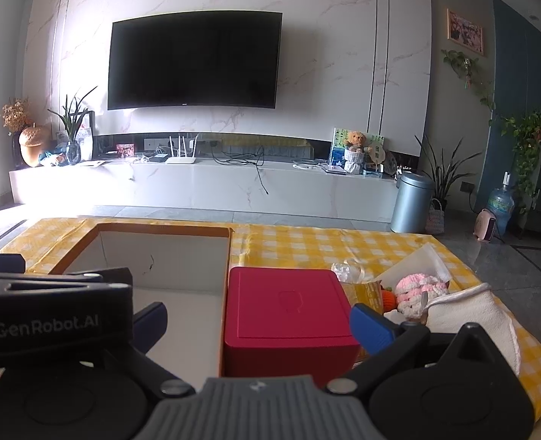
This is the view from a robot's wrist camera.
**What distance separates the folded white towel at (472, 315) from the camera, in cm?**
26.7 cm

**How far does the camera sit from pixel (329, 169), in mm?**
1912 mm

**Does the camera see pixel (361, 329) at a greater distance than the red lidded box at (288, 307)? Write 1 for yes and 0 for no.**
0

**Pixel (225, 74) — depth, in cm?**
167.8 cm

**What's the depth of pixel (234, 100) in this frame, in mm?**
1753 mm

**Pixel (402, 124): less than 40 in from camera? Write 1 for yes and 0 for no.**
0

